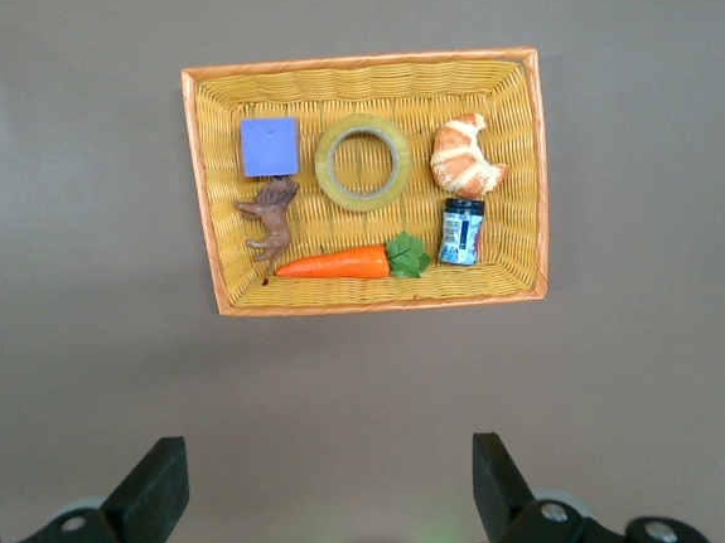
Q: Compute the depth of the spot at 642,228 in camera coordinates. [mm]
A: Approx. 614 millimetres.
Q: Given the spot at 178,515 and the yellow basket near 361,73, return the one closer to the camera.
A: The spot at 178,515.
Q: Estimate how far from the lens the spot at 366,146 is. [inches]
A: Approx. 23.5 inches.
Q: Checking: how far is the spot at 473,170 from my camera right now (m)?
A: Approx. 0.565 metres.
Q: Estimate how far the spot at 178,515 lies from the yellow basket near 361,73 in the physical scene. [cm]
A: Approx. 48.7 centimetres.
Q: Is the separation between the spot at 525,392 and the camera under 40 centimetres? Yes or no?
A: No.
